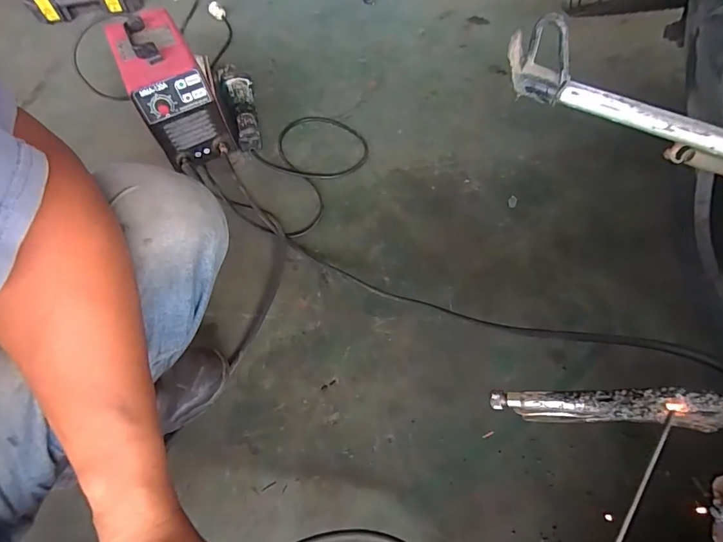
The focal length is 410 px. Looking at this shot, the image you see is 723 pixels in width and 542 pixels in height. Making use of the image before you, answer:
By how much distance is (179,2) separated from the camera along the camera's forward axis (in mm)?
1230

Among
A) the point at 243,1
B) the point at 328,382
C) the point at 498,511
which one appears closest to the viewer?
the point at 498,511

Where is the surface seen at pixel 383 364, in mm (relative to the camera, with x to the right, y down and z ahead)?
(35, 146, 648)

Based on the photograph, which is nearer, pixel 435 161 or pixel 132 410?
pixel 132 410

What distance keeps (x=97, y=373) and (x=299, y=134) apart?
2.608ft

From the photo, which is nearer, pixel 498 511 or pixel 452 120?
pixel 498 511

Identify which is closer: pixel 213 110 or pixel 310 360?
pixel 310 360

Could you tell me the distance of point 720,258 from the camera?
598 mm

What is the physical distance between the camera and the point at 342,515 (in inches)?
21.34

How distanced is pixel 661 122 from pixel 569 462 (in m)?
0.431

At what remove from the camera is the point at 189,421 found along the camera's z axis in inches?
23.13

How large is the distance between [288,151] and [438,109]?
1.195 feet

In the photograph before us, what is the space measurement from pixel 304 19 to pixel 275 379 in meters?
1.023

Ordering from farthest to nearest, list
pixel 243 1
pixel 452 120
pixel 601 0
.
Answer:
1. pixel 243 1
2. pixel 452 120
3. pixel 601 0

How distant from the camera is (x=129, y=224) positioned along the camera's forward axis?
294 millimetres

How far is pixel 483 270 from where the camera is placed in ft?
2.395

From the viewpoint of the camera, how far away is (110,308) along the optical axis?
9.32 inches

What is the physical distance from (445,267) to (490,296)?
89 millimetres

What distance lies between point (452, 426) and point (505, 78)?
815mm

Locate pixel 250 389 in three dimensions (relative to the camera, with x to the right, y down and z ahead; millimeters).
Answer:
(-171, 182, 631)

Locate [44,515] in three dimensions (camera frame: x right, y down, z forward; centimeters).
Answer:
(-43.7, 33.7, 56.1)

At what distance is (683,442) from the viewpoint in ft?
1.870

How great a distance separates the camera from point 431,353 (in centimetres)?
65.1
